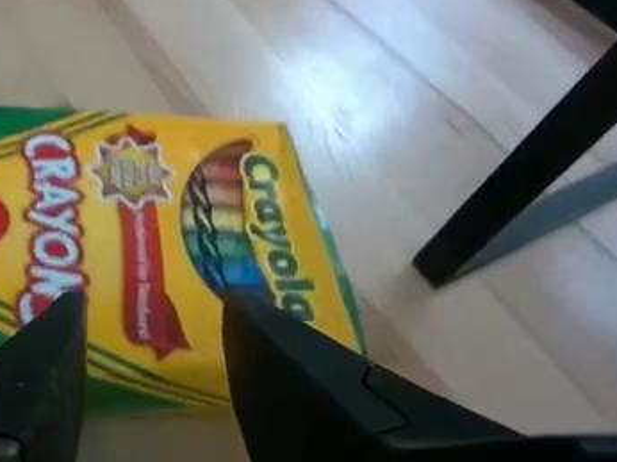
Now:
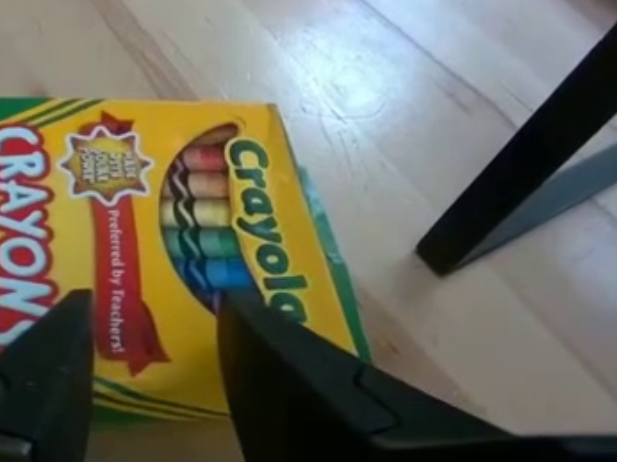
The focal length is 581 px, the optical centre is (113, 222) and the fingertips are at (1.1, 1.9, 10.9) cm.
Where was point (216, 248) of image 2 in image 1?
[232, 251]
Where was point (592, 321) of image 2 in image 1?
[575, 336]
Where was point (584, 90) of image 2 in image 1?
[570, 118]
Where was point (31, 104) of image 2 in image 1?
[61, 114]
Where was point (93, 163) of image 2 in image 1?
[120, 169]
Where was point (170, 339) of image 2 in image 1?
[191, 330]
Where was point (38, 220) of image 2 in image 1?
[70, 218]
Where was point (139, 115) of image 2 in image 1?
[161, 128]
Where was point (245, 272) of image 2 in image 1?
[258, 273]
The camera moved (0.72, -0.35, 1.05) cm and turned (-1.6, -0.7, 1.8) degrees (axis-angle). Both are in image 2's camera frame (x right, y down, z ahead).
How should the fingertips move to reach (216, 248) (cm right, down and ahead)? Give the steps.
In image 1: (232, 251)
Lens distortion: small
With the camera's turn undone = (232, 251) rotated by (1.6, 0.7, -1.8) degrees = (240, 231)
Shift in x = 240 - 216 = 24 px
Pixels from centre = 240 - 113 = 127 px
Depth = (focal length * move right - pixels from centre * move ahead) / shift = (581 * 0.72 - 127 * 1.05) / 24 = (418.32 - 133.35) / 24 = 284.97 / 24 = 11.9 cm
Right of the camera = (x - centre x) * depth / focal length = (216 - 113) * 11.9 / 581 = 2.1 cm
Down from the camera = (y - centre y) * depth / focal length = (248 - 222) * 11.9 / 581 = 0.5 cm
Offset = (right, down, depth) - fingertips = (2.1, 0.5, 11.9) - (1.1, 1.9, 10.9) = (1.0, -1.4, 1.0) cm
Would closing now pinch that exact spot? maybe
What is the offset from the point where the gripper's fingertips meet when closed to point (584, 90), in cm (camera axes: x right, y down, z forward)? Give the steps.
In image 1: (570, 118)
Lens distortion: small
With the camera's turn undone = (570, 118) rotated by (1.6, 0.7, -1.8) degrees = (580, 85)
Shift in y = 85 - 90 = -5 px, too small to triangulate
Estimated depth ~ 11.0 cm
Right of the camera = (x - centre x) * depth / focal length = (584 - 113) * 11.0 / 581 = 8.9 cm
Down from the camera = (y - centre y) * depth / focal length = (90 - 222) * 11.0 / 581 = -2.5 cm
Offset = (right, down, depth) - fingertips = (8.9, -2.5, 11.0) - (1.1, 1.9, 10.9) = (7.8, -4.4, 0.1) cm
Would closing now pinch that exact spot? no
